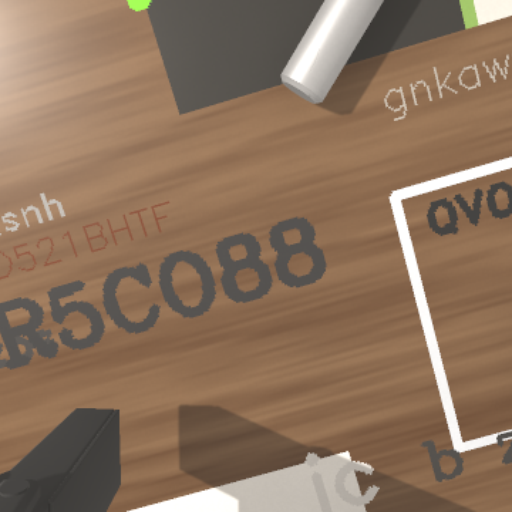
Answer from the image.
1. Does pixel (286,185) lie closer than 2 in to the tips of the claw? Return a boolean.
false
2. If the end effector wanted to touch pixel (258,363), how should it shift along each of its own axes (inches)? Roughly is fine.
left 1, up 1 and forward 1
